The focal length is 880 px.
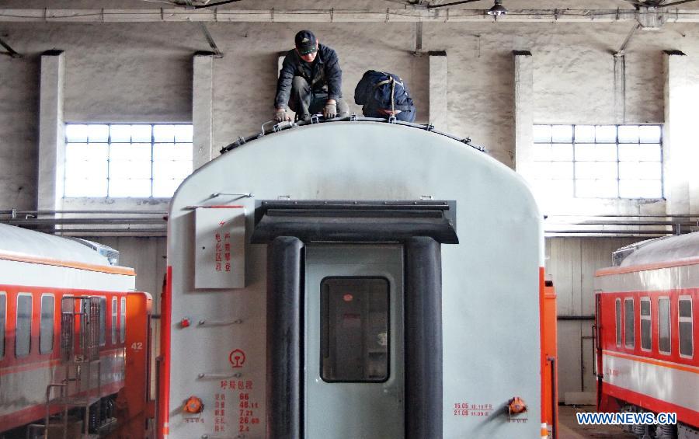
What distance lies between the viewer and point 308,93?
8.31 m

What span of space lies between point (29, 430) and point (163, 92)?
38.3ft

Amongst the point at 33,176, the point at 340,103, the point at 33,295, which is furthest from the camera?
the point at 33,176

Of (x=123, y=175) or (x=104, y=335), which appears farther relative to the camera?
(x=123, y=175)

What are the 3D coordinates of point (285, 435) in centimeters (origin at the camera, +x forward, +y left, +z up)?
(562, 41, -138)

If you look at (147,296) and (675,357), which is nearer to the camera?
(675,357)

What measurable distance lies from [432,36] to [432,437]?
16916mm

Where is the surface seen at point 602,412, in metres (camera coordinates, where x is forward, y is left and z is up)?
(16.77, -4.83, -3.68)

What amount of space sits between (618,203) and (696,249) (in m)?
9.68

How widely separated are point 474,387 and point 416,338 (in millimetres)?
597

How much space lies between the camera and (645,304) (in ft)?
46.0

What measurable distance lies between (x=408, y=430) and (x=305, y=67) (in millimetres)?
3934

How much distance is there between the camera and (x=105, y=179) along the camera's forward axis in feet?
69.7

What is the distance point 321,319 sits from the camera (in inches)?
235

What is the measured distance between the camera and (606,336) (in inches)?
649

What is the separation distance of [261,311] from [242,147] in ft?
3.83

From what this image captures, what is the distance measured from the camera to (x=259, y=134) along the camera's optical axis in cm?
641

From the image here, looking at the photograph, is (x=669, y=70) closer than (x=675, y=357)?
No

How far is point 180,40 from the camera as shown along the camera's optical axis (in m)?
21.4

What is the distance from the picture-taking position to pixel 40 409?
1139 cm

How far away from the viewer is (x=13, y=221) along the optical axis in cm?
1880

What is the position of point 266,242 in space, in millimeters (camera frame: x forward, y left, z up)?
(5863, 552, -150)

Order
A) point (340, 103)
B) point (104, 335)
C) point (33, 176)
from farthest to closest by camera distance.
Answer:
point (33, 176) → point (104, 335) → point (340, 103)
